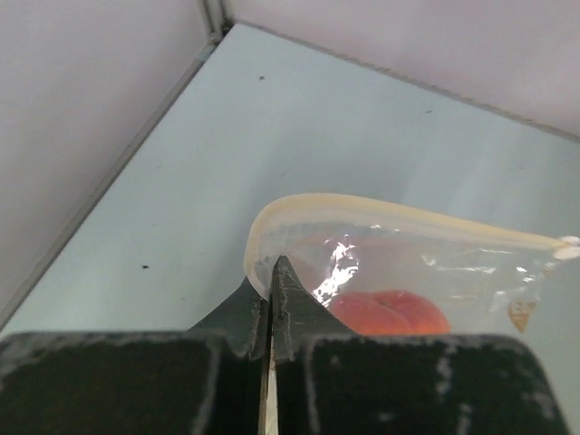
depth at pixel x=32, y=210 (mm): 403
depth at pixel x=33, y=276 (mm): 401
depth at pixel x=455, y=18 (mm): 391
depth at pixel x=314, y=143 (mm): 442
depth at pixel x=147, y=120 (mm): 493
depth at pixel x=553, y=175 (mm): 414
